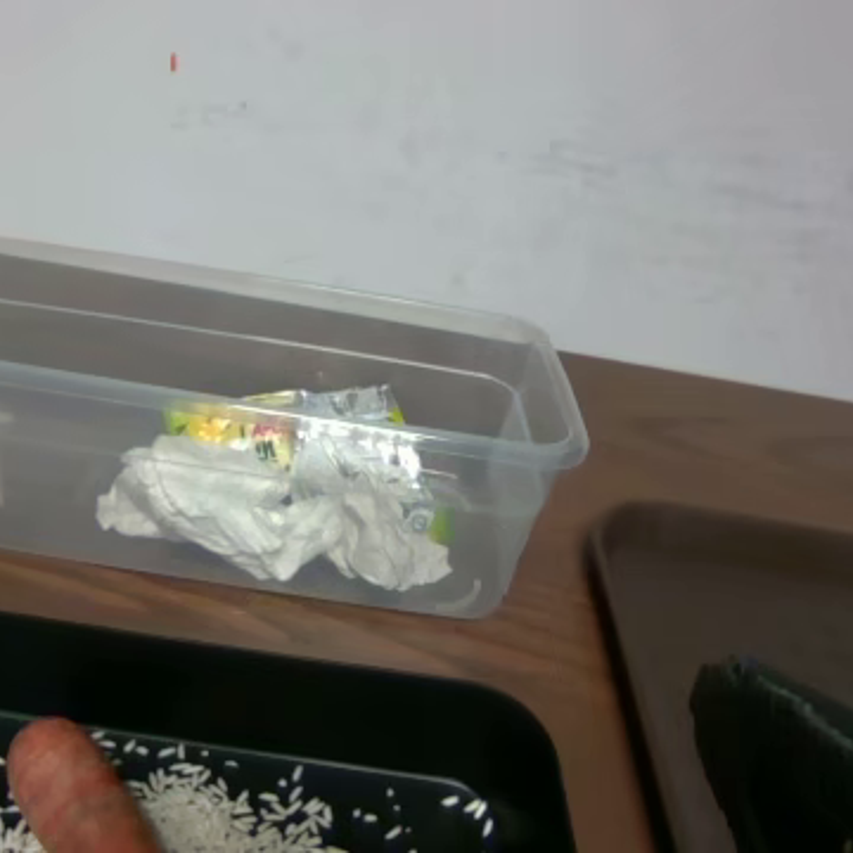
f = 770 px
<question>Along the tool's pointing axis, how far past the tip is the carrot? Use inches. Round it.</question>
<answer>3</answer>
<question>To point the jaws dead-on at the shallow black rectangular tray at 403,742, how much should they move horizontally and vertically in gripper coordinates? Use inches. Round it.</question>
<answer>right: 1, down: 6</answer>
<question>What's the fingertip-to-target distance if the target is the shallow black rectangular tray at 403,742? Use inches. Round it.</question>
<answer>7</answer>
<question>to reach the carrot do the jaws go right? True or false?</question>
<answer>False</answer>
